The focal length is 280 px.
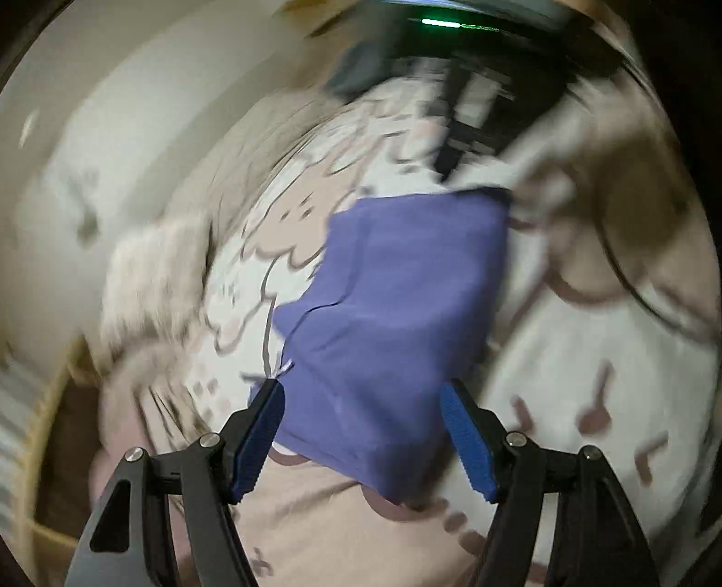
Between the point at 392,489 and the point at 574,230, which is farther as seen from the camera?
the point at 574,230

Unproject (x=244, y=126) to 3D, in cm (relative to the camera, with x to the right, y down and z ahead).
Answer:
(-40.8, -59.7, 80.5)

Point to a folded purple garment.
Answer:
[399,308]

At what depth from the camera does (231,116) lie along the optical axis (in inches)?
40.56

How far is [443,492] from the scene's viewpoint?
0.129 meters

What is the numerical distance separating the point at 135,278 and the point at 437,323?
731mm

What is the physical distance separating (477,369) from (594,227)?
13.7 cm

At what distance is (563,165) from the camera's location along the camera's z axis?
18.5cm

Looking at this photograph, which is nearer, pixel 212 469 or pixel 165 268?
pixel 212 469

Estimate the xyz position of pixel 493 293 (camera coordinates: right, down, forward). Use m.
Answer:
(0.088, -0.001, 0.170)

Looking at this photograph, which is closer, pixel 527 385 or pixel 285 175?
pixel 527 385

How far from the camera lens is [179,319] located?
1.801 ft

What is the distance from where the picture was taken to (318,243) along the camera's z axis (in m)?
0.376

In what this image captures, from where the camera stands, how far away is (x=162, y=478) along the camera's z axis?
53mm

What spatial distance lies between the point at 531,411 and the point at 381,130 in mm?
523

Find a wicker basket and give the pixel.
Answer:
(46, 438)

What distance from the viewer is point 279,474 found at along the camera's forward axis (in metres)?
0.208

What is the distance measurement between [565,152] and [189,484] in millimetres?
331

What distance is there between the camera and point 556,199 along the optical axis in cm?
17.8
